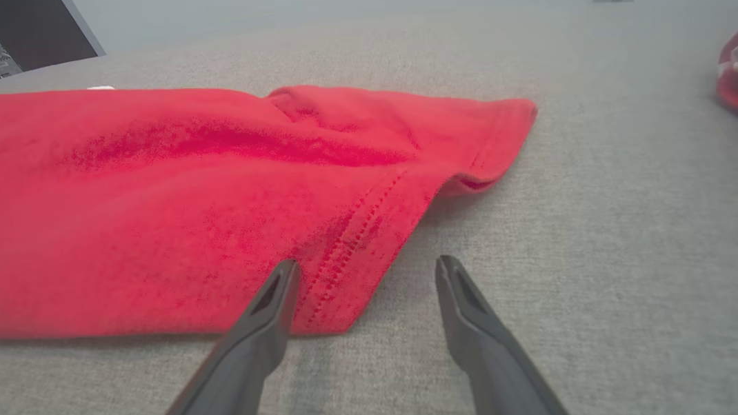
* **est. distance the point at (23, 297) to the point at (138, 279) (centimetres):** 4.9
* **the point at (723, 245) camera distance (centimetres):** 11.6
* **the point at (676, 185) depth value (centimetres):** 13.5
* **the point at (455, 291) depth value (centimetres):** 8.8
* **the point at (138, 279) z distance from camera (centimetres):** 12.0
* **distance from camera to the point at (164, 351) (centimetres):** 11.4
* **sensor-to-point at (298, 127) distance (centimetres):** 16.0
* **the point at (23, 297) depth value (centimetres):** 12.1
